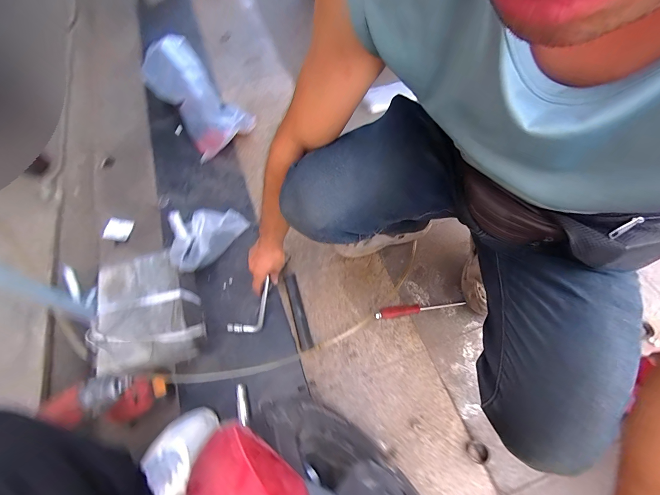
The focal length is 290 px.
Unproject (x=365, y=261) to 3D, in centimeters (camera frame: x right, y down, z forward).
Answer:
(9.9, 4.0, 82.2)

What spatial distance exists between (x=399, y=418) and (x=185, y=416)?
0.481m

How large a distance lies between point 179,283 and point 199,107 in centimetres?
63.7

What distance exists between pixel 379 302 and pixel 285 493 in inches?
20.73

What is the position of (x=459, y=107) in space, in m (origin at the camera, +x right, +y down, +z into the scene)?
(0.128, -0.139, 0.287)

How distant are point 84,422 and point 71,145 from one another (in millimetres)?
905

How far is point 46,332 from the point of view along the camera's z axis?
0.639 metres

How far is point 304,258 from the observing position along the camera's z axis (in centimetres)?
84.1

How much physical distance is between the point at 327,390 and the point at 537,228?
0.549m

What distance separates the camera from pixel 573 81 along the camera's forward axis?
213 millimetres

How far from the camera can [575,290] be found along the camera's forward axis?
404 mm

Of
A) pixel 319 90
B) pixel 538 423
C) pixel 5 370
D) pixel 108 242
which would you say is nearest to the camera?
pixel 319 90

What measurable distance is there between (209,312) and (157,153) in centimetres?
68.6

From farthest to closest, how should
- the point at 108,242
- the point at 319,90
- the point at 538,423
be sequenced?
the point at 108,242 → the point at 538,423 → the point at 319,90

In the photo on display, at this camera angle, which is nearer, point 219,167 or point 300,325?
point 300,325

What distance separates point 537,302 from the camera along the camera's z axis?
0.418 m

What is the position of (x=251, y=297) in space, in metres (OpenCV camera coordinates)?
(-0.214, 0.137, 0.797)

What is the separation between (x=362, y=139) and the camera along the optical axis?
1.377ft

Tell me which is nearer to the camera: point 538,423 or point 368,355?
point 538,423

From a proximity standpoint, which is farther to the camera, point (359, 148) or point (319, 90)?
point (359, 148)

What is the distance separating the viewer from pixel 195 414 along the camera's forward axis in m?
0.655

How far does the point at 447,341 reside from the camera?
2.337 feet

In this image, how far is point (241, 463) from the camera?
0.291 m
